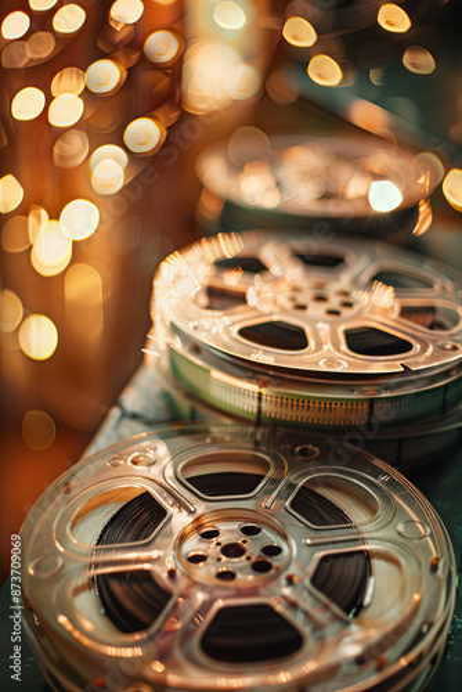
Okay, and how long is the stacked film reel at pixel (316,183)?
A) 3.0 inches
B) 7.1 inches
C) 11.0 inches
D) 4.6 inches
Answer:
B)
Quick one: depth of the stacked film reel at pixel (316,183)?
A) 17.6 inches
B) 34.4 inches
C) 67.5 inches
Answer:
B)
